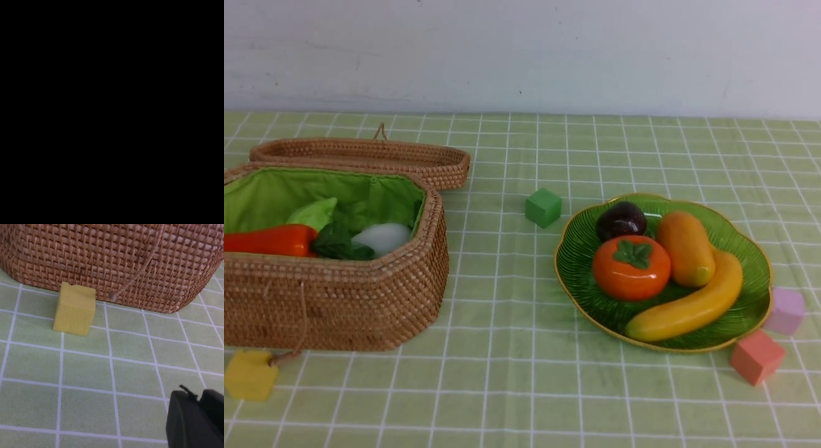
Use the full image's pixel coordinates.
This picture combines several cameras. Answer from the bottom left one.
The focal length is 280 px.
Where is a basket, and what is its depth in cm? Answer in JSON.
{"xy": [118, 255], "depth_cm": 26.4}
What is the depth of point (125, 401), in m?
0.233
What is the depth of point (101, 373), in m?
0.246
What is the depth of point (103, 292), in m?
0.297
